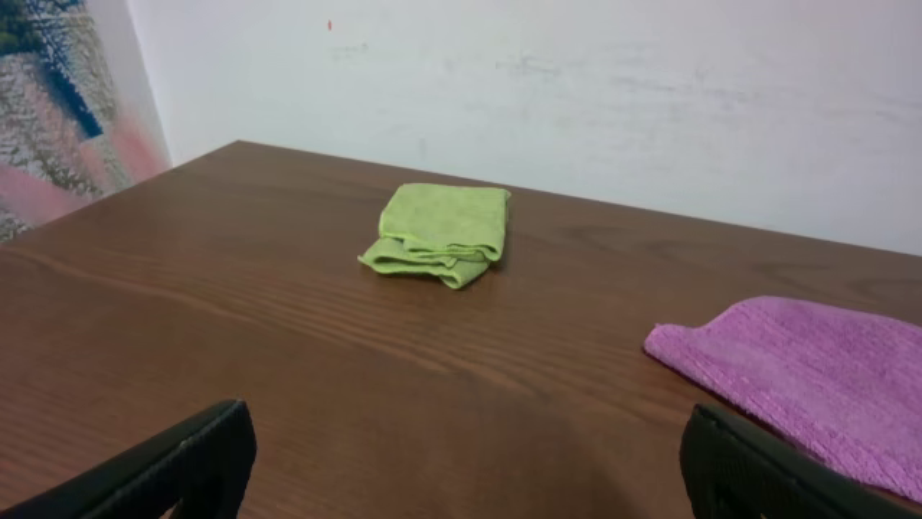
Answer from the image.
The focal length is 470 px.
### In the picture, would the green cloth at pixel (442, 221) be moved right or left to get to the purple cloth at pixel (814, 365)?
right

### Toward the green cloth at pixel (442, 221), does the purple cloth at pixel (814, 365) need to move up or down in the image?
up

